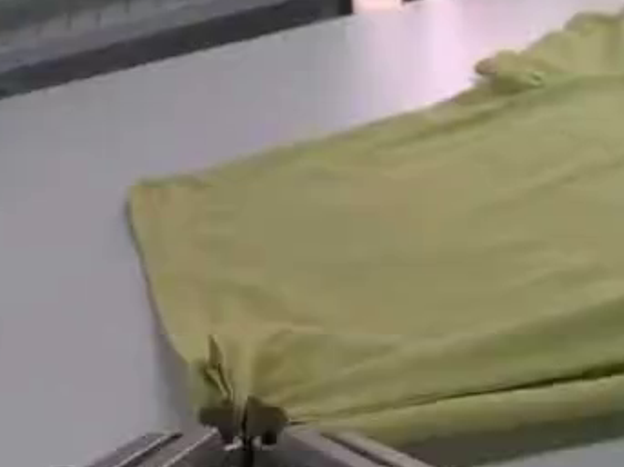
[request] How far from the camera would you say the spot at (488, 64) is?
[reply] 0.513 metres.
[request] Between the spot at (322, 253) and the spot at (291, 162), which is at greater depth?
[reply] The spot at (291, 162).
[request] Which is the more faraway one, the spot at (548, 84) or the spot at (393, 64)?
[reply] The spot at (393, 64).
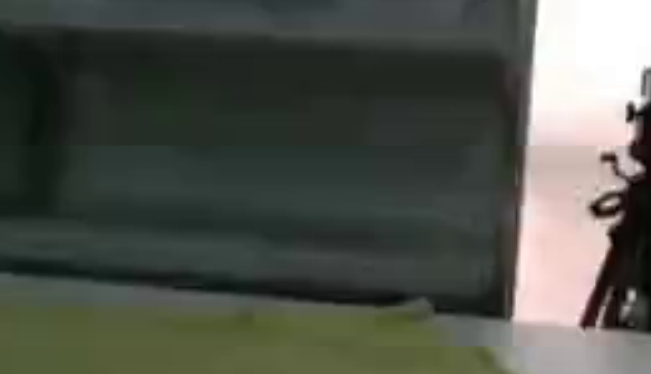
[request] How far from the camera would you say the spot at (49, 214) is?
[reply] 1.602 metres.
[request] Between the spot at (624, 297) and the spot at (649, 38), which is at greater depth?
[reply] The spot at (649, 38).
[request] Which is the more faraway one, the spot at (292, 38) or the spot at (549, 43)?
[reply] The spot at (549, 43).
